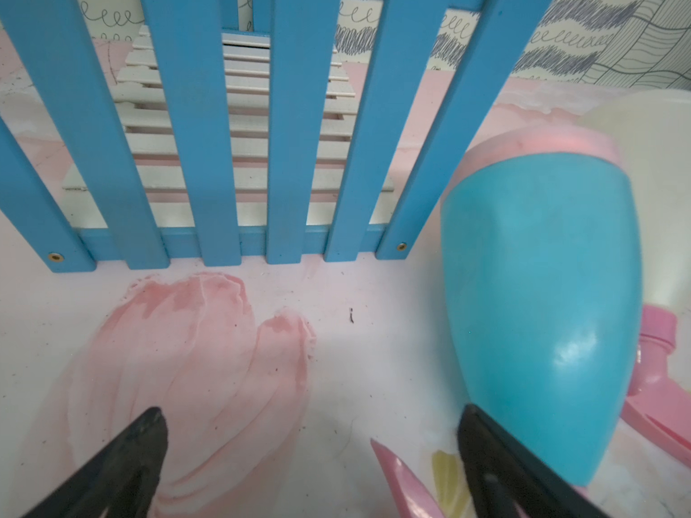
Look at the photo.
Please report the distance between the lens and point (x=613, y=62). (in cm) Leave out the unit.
48.4
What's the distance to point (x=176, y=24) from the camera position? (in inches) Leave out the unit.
3.3
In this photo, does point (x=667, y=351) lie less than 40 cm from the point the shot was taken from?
yes
